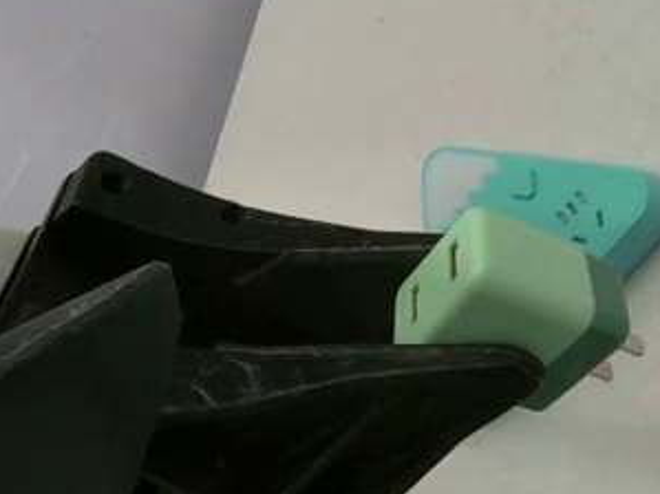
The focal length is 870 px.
Checking the teal socket block at pixel (563, 201) against the spot at pixel (221, 283), the one with less depth is the spot at pixel (221, 283).
Checking the spot at pixel (458, 170) against the spot at pixel (285, 45), the one with less depth is the spot at pixel (458, 170).
Checking the spot at pixel (541, 140) against the spot at pixel (265, 433), the one with less depth is the spot at pixel (265, 433).
